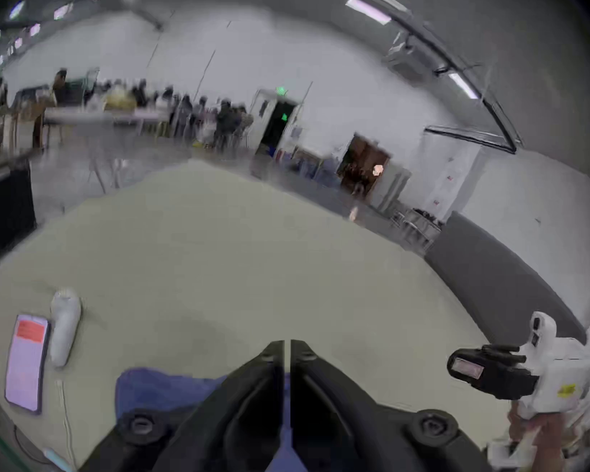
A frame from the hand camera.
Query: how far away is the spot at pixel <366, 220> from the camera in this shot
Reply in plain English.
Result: That's 4.78 metres.
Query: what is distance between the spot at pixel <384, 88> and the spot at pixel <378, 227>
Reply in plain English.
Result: Around 5.13 metres, point to point.
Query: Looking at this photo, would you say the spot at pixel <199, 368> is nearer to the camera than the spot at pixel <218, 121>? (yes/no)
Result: yes
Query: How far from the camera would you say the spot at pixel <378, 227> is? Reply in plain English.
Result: About 4.67 metres.
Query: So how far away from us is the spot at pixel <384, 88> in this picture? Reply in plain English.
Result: That's 5.55 metres.
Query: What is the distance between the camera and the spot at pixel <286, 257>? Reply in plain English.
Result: The camera is 0.65 metres from the spot at pixel <286, 257>.
